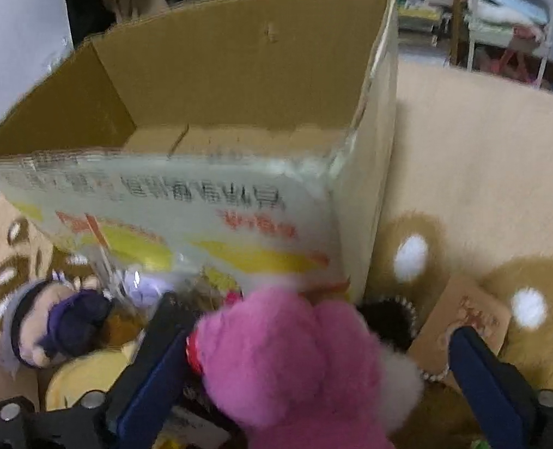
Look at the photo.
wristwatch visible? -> no
